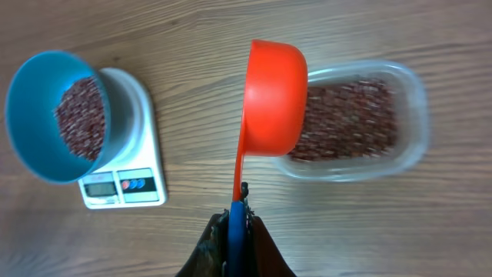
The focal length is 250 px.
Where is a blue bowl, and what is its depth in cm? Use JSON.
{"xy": [51, 70], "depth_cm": 34.0}
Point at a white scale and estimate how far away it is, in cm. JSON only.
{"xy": [125, 185], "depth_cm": 39.4}
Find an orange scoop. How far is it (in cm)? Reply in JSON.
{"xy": [275, 87], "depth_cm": 11.6}
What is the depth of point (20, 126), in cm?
34.3
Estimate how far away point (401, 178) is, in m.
0.310
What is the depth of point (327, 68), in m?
0.318
